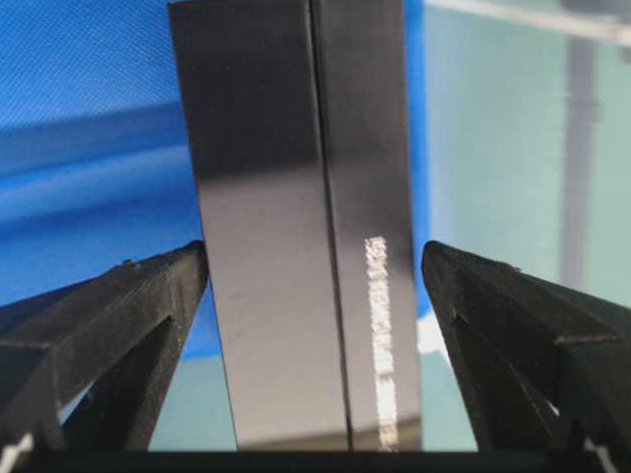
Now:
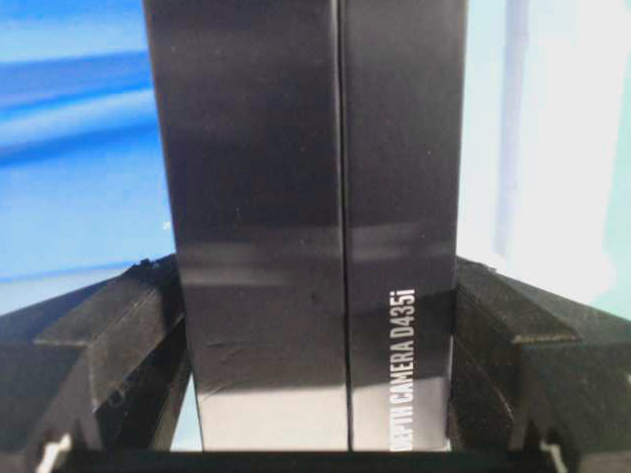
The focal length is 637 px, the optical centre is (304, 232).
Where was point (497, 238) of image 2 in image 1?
hidden
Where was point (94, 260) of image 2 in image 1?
hidden
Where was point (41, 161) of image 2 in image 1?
out of view
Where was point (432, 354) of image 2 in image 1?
moved
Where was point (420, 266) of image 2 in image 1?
moved
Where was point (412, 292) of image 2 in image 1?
moved
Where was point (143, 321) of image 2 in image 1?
on the gripper
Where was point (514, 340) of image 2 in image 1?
on the gripper
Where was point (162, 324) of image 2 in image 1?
on the gripper
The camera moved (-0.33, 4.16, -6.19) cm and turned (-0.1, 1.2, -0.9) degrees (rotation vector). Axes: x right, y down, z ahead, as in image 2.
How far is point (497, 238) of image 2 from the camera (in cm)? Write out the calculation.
Match in image 1: hidden, so can't triangulate
Depth ≈ 31.5 cm
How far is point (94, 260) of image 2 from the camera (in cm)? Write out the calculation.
Match in image 1: hidden, so can't triangulate
Depth ≈ 32.0 cm
